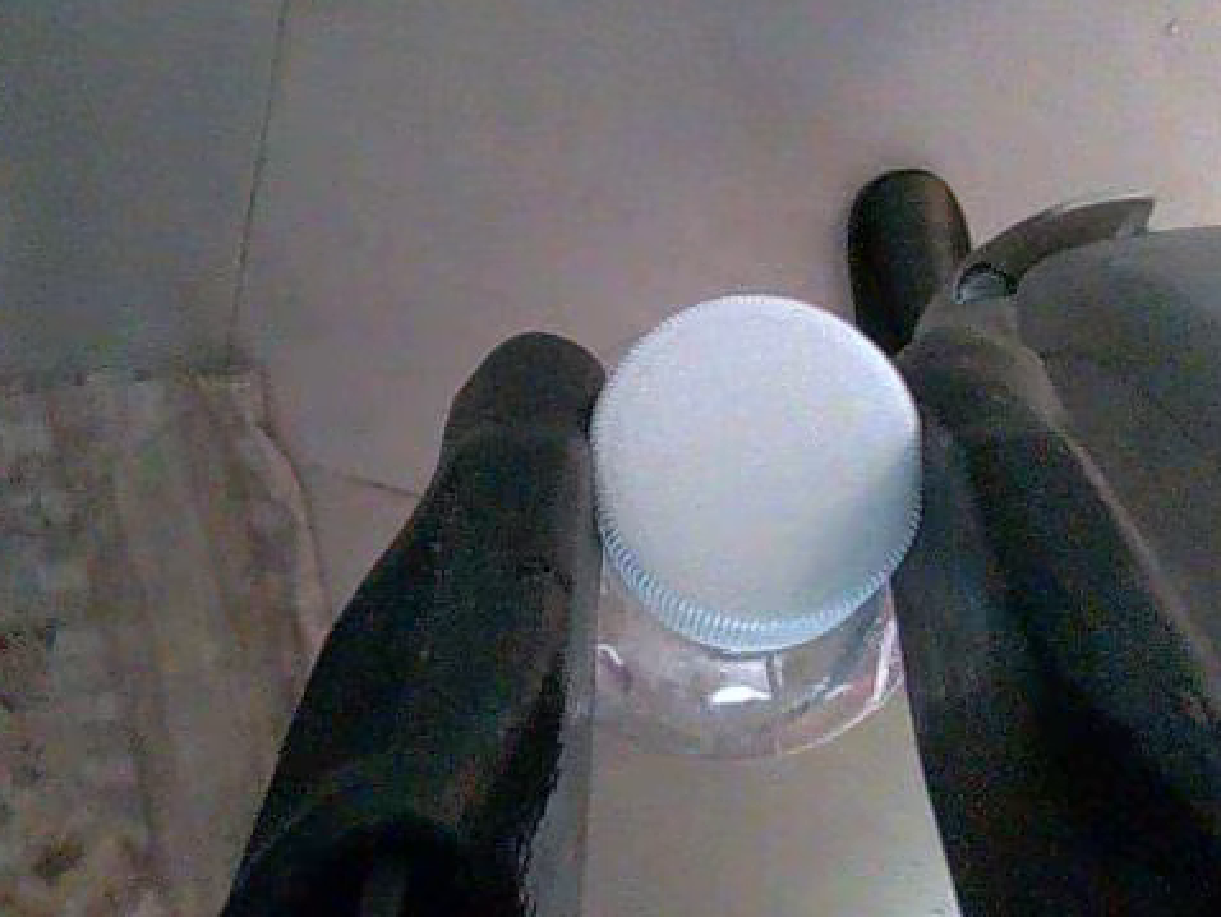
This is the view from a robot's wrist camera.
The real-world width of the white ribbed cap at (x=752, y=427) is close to 1.0 in.
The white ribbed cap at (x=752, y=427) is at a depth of 3.3 in.
